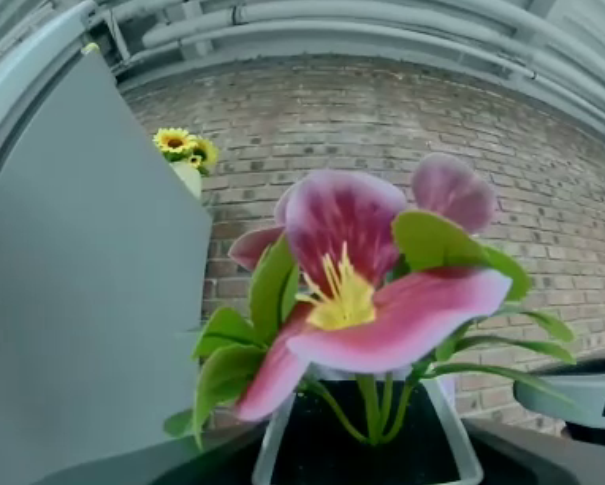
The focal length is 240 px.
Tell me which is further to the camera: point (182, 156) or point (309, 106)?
point (309, 106)

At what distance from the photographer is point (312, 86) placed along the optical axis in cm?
109.2

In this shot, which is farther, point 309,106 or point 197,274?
point 309,106

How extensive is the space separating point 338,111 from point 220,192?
1.852ft

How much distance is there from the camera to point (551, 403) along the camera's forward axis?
2.99 inches

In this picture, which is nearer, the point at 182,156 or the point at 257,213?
the point at 182,156

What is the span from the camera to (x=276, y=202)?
0.799m

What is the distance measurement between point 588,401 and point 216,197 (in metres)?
0.943

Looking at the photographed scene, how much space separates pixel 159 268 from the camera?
0.464 meters

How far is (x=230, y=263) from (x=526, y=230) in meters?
1.032

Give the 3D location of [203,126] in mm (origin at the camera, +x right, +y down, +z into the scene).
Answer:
(-433, -501, 1043)

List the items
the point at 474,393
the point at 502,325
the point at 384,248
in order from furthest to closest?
the point at 502,325
the point at 474,393
the point at 384,248

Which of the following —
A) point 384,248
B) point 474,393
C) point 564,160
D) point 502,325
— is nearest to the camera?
point 384,248

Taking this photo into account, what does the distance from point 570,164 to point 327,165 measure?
1.328 metres

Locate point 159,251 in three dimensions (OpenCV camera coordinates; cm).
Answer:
(-28.1, 0.7, 47.0)

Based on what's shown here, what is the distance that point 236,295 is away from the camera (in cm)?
67.7

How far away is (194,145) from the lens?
24.39 inches

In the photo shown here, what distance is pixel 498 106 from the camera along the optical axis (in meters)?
0.998

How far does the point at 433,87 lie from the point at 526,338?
1.249 m

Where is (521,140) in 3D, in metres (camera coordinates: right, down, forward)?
(1.020, -0.593, 0.872)

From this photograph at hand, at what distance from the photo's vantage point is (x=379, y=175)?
0.805 metres

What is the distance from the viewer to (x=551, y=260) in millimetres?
584

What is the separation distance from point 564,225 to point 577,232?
88mm
